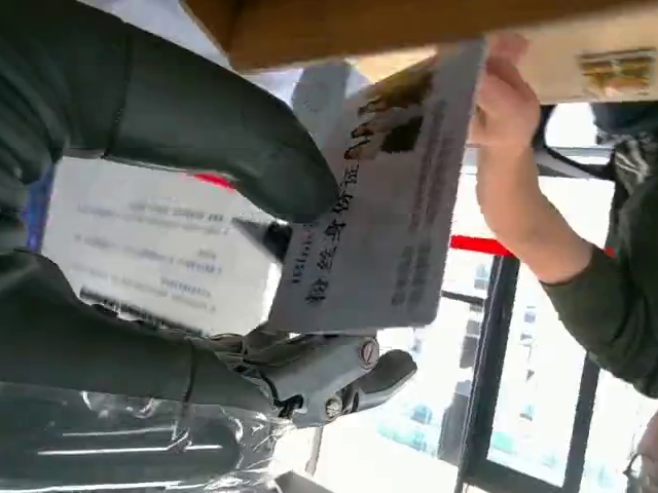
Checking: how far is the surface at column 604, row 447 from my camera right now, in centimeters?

The surface at column 604, row 447 sits about 284.0cm away.

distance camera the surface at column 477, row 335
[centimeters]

336.3cm, roughly.

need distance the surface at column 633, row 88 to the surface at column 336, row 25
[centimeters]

approx 41.7cm

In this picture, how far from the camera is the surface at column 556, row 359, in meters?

Close to 3.085m.

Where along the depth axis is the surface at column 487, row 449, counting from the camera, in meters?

Roughly 3.183m.

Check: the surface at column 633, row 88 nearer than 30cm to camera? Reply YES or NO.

NO

